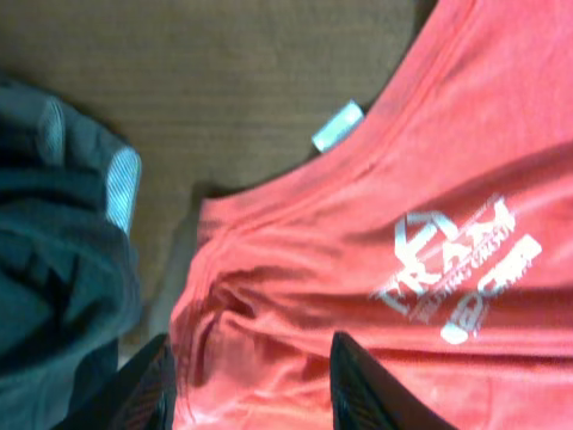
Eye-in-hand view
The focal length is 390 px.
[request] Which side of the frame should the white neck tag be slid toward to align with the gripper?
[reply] left
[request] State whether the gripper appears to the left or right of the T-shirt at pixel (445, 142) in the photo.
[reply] left
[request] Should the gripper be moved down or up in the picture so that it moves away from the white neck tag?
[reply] down
